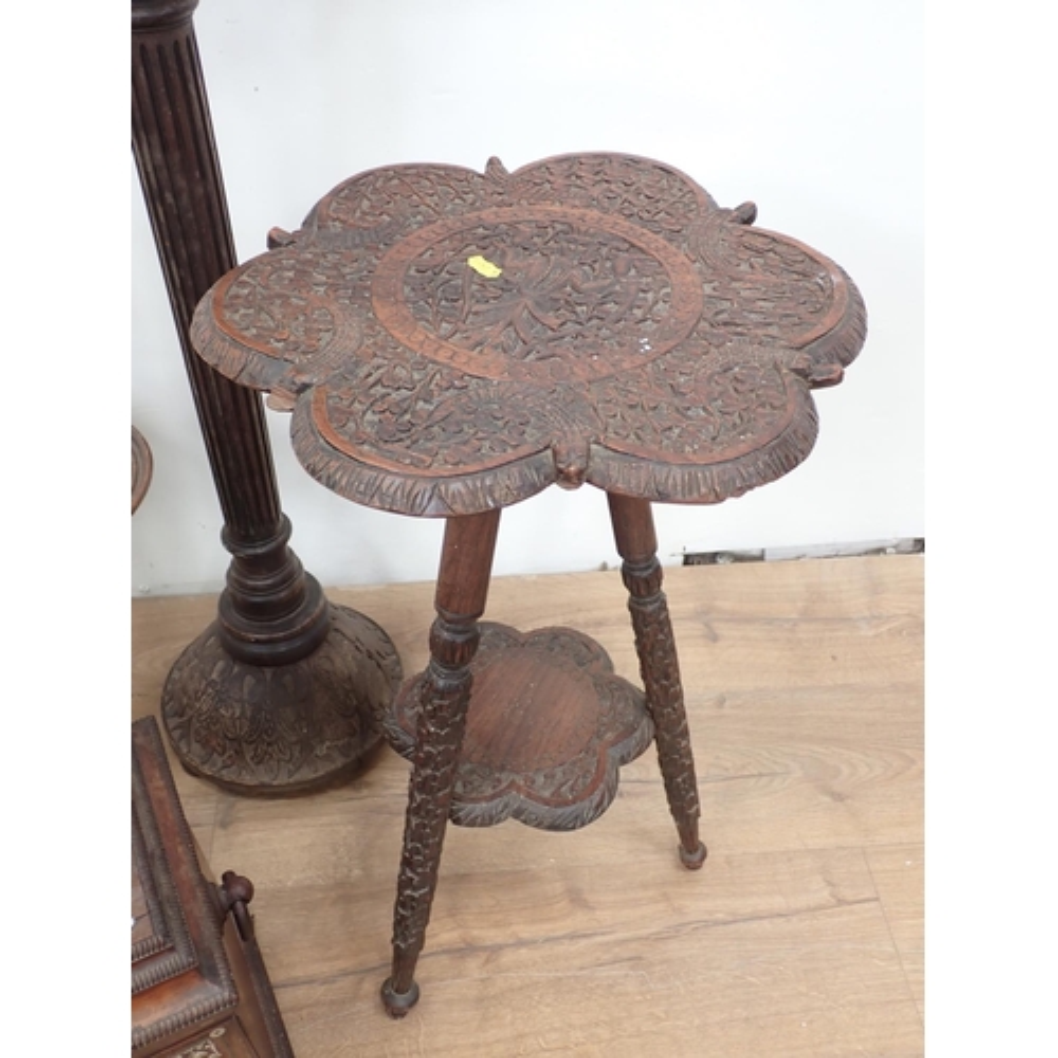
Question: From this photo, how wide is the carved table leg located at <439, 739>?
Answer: To fit around the carved table leg located at <439, 739>, the fingers should spread 3.8 cm.

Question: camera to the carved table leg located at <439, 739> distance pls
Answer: From the viewpoint of this photo, the carved table leg located at <439, 739> is 169.3 cm away.

